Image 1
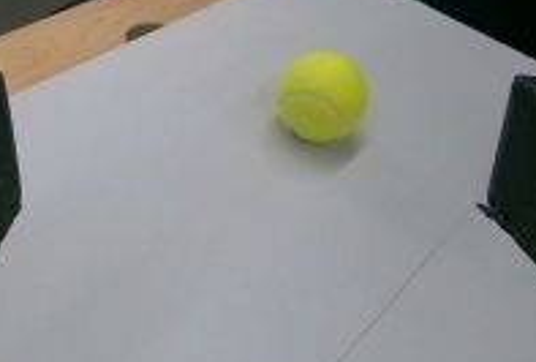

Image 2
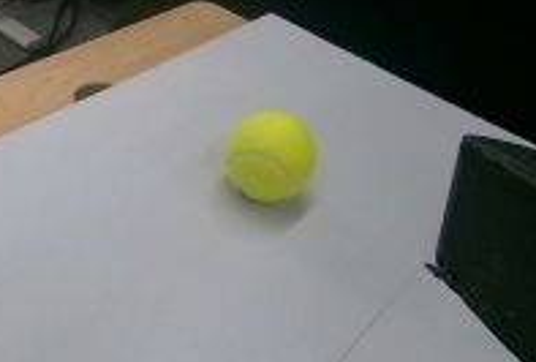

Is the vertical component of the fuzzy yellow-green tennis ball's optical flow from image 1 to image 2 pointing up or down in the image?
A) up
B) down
B
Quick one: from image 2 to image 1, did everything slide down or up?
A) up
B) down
A
